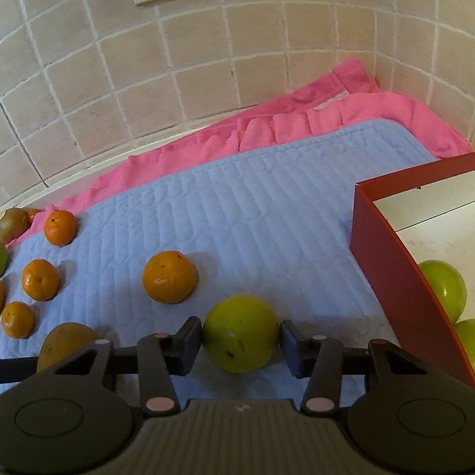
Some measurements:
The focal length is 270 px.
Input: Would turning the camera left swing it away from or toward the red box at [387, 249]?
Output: away from
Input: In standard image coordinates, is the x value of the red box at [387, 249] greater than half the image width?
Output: yes
